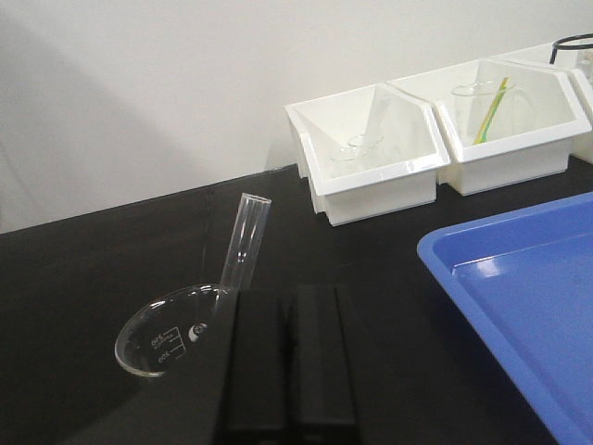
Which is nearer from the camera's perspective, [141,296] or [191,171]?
[141,296]

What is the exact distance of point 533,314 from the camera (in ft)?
1.15

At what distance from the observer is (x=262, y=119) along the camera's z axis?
75.6 centimetres

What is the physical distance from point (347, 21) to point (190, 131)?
0.30m

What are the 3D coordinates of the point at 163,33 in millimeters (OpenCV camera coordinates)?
(-196, -260, 692)

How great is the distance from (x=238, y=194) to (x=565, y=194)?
434 millimetres

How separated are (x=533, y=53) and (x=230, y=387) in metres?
0.76

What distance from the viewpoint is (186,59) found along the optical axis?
0.71 meters

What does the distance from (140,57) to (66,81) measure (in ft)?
0.39

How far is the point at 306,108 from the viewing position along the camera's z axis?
2.295 ft

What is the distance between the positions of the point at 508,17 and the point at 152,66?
56.9cm

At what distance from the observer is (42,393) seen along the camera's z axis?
388 mm

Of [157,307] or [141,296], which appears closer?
[157,307]

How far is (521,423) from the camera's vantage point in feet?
0.91

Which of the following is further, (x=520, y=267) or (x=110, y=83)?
(x=110, y=83)

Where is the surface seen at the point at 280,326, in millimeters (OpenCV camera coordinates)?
(-3, 25, 95)

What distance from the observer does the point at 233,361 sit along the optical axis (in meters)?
0.08

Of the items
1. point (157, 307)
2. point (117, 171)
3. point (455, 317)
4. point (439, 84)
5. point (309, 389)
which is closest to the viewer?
point (309, 389)

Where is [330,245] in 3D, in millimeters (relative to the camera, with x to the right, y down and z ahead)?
(42, 45, 509)

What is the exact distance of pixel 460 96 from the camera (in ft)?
2.28

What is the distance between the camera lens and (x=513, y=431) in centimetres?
27.3

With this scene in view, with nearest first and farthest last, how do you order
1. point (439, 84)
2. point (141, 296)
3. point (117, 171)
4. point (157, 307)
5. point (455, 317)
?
1. point (157, 307)
2. point (455, 317)
3. point (141, 296)
4. point (439, 84)
5. point (117, 171)

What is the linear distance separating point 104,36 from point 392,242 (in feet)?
1.73
